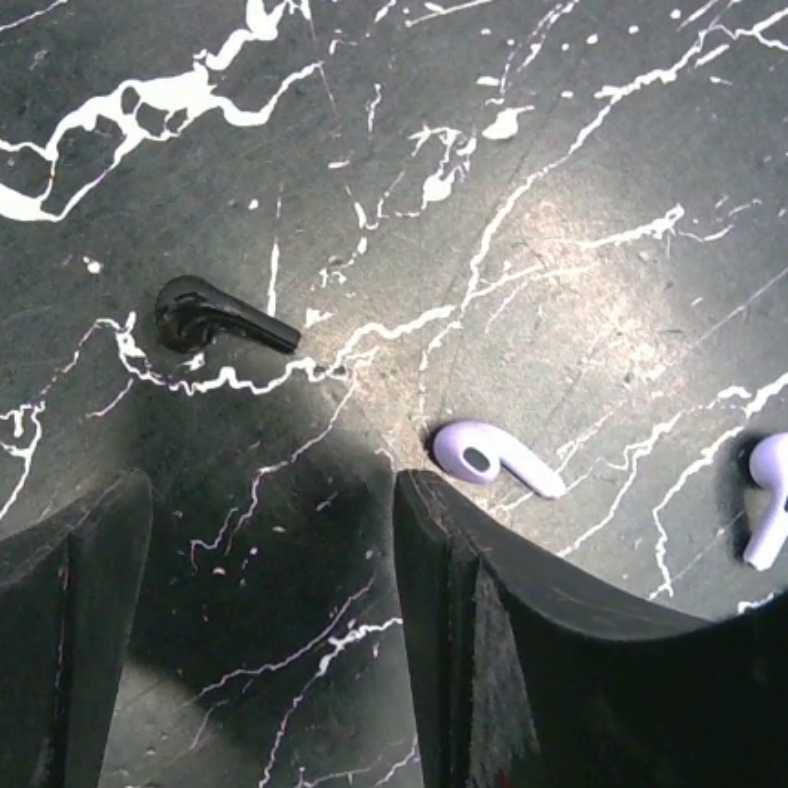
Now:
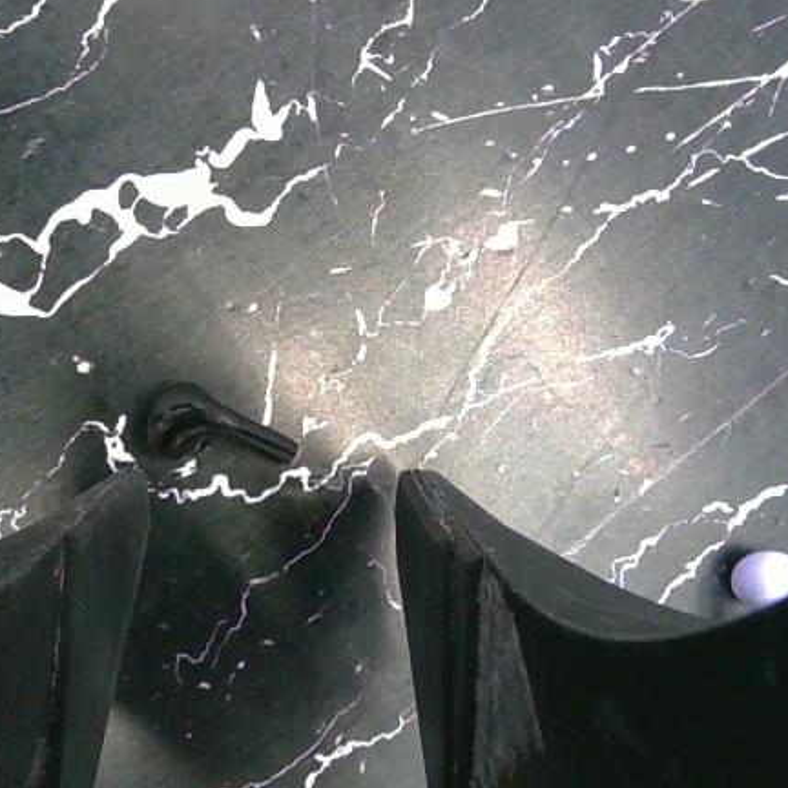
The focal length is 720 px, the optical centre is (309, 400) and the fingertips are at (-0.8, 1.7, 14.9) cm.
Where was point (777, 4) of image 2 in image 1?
out of view
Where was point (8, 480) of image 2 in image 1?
[27, 376]
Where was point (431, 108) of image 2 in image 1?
out of view
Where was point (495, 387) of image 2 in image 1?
[498, 275]
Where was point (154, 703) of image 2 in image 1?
[171, 587]
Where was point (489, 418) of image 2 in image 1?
[493, 306]
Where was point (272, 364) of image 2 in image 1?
[274, 258]
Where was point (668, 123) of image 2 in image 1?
[673, 0]
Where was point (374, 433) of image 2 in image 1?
[377, 323]
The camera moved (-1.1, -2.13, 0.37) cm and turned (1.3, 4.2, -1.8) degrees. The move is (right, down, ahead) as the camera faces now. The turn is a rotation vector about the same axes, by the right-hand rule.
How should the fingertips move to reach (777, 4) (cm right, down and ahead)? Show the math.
Same point in image 1: out of view, so can't triangulate
Estimated depth ≈ 18.2 cm
Right of the camera ≈ 12.0 cm
Down from the camera ≈ -10.2 cm
Offset = (right, down, depth) - fingertips = (12.0, -10.2, 18.2) - (-0.8, 1.7, 14.9) = (12.8, -11.9, 3.3) cm
Between the fingers? no
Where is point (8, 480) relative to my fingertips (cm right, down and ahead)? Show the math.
Same point in image 1: (27, 376)
Lens distortion: small
With the camera's turn undone = (27, 376) rotated by (-1.3, -4.2, 1.8) degrees = (-35, 382)
Parallax in y = 382 - 480 = -98 px
Pixels from centre = 382 - 400 = -18 px
Depth = (focal length * move down - pixels from centre * move ahead) / parallax = (720 * (-2.13) - (-18) * 0.37) / (-98) = (-1533.6 - (-6.66)) / (-98) = -1526.94 / (-98) = 15.6 cm
Right of the camera = (x - centre x) * depth / focal length = (8 - 309) * 15.6 / 720 = -6.5 cm
Down from the camera = (y - centre y) * depth / focal length = (480 - 400) * 15.6 / 720 = 1.7 cm
Offset = (right, down, depth) - fingertips = (-6.5, 1.7, 15.6) - (-0.8, 1.7, 14.9) = (-5.7, 0.0, 0.7) cm
Between the fingers? no
